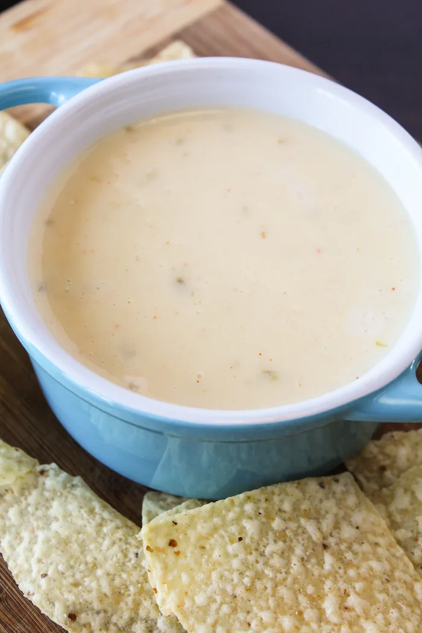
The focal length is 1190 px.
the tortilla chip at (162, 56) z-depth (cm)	46.5
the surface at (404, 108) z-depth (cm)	59.0
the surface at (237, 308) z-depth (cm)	37.8
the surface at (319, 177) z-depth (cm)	40.9
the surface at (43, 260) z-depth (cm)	38.6
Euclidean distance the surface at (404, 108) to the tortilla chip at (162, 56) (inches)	6.7
